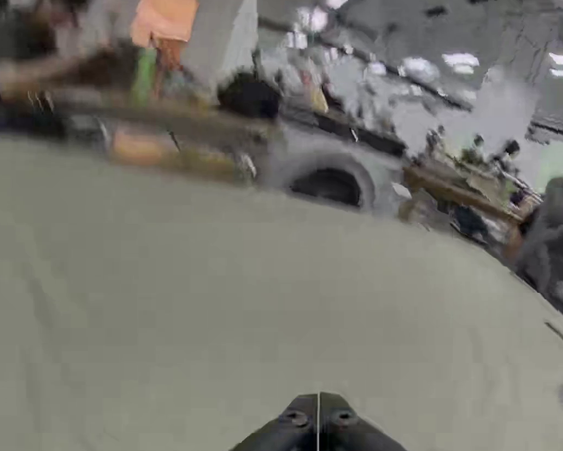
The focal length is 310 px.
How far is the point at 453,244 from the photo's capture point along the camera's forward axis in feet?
3.39

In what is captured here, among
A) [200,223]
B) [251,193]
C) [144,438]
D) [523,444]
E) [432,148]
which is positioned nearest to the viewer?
[144,438]

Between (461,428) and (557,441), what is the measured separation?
0.19 meters

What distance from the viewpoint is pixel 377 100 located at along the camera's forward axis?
7488 millimetres

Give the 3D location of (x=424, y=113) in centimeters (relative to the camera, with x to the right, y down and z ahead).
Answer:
(361.9, -300.1, 719.8)

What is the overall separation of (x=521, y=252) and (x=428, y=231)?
423 millimetres

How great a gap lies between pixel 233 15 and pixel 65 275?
609.9 centimetres

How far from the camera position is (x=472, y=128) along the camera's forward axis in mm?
5583

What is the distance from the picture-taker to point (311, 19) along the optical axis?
6.60 m

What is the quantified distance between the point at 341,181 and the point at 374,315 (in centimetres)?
95.0

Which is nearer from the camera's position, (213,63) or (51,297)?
(51,297)

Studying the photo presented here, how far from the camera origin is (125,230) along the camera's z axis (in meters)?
0.49

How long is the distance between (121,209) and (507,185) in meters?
1.80

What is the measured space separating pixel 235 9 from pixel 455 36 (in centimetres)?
521.2

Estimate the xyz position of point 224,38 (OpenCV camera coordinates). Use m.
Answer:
(-1.105, -3.476, 5.119)

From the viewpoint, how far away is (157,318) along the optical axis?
33.0 cm

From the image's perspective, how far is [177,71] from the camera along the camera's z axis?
1.17 metres

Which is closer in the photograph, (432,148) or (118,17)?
(118,17)

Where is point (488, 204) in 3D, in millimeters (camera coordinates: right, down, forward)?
(1048, -132, 1357)

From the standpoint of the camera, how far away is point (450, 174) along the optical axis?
1.45 meters

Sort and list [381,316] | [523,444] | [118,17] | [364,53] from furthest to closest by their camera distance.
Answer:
1. [364,53]
2. [118,17]
3. [381,316]
4. [523,444]

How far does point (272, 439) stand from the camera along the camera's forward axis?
0.08 m

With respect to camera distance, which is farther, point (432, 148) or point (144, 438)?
point (432, 148)
